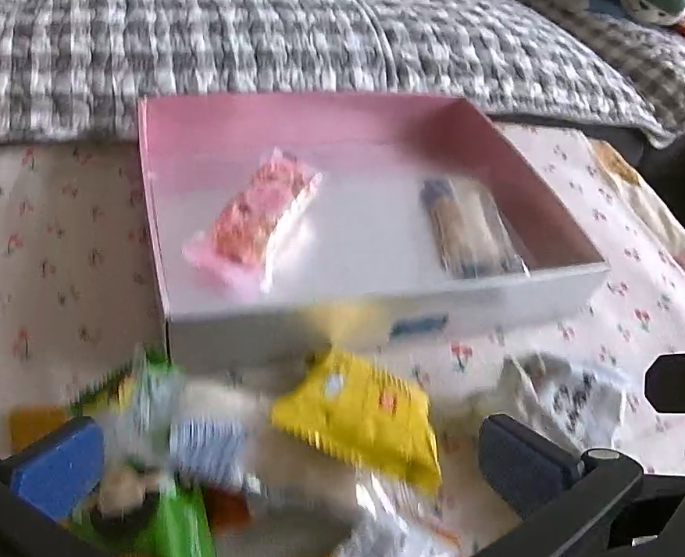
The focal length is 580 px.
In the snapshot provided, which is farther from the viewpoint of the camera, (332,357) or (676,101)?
(676,101)

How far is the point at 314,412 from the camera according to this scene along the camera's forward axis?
0.204m

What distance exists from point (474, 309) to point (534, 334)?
0.056 metres

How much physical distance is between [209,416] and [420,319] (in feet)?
0.424

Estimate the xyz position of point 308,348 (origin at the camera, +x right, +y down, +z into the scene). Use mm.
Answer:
(-16, 34, 277)

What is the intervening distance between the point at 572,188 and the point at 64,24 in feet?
1.384

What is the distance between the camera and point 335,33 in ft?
1.444

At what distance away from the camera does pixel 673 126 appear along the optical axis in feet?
1.847

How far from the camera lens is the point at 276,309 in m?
0.250

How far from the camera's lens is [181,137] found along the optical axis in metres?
0.383

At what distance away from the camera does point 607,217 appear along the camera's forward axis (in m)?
0.436

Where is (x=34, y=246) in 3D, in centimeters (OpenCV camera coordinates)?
(-18.2, -2.0, 31.1)

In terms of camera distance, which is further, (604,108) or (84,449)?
(604,108)

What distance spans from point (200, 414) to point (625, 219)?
391 millimetres

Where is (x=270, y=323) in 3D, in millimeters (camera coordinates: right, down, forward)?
(-32, 20, 255)

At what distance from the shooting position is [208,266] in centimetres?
30.8

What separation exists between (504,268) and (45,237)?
0.900 feet

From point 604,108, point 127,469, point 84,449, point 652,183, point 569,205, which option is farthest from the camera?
point 652,183

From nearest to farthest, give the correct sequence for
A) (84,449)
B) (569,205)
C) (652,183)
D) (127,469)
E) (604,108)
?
(84,449), (127,469), (569,205), (604,108), (652,183)

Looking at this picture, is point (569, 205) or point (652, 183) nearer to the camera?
point (569, 205)

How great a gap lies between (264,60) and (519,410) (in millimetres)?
307

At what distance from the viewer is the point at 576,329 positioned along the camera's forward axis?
33.9 cm

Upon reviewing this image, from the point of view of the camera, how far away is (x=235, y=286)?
0.309 m
